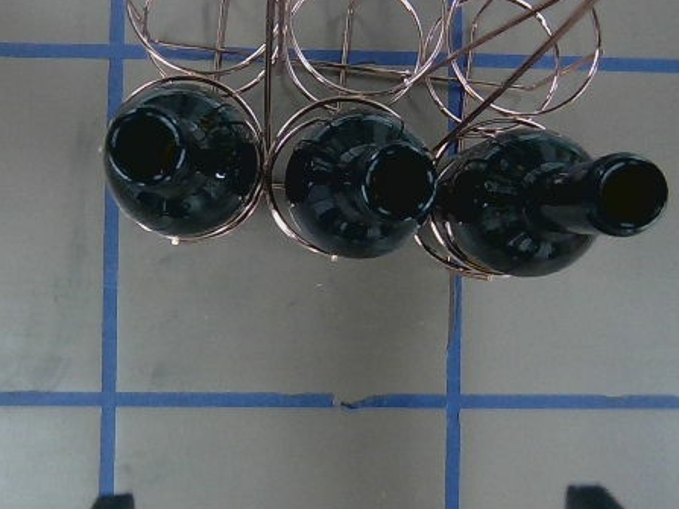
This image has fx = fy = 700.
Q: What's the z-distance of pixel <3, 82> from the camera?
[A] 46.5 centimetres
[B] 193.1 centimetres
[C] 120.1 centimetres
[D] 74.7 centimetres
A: [A]
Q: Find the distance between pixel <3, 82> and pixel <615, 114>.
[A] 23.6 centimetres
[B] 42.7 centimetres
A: [B]
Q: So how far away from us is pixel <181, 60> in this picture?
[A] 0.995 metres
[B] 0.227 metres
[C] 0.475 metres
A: [C]
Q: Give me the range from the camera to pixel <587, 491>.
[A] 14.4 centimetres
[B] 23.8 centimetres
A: [A]
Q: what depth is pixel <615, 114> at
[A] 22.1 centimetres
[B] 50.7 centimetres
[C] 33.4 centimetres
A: [B]
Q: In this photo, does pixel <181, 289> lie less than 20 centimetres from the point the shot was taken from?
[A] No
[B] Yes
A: [A]
